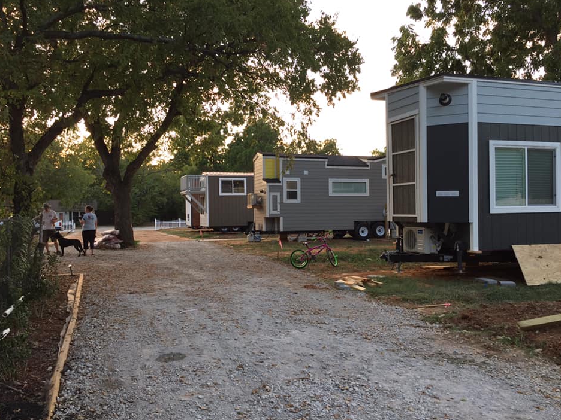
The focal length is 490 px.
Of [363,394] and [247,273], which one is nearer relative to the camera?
[363,394]

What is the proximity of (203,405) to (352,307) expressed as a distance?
12.3ft

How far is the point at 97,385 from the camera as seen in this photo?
3.95 m

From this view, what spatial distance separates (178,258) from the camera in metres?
14.3

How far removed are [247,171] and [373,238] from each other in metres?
32.0

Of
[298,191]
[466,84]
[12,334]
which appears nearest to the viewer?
[12,334]

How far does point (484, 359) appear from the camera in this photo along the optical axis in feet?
14.8

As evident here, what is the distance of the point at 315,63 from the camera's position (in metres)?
9.77

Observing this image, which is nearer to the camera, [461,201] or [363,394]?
[363,394]

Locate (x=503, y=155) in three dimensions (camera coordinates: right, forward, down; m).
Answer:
(4.06, 8.97, -0.99)

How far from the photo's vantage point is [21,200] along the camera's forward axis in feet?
26.1

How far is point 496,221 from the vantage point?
883cm

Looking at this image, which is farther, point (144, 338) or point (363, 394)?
point (144, 338)

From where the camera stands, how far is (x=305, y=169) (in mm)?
19977

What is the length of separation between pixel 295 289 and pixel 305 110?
14.5 ft

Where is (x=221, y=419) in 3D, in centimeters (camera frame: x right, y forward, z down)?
(-39, 329, 140)

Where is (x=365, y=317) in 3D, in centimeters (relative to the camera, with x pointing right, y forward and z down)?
(108, 631, 137)

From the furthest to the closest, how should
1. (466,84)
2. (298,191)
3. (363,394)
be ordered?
(298,191) > (466,84) > (363,394)

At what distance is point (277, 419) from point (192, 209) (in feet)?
93.5

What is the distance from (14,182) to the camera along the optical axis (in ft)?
23.5

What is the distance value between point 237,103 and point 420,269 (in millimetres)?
6287

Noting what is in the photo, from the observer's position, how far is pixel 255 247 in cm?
1796

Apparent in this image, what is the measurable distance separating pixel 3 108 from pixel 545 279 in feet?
29.1
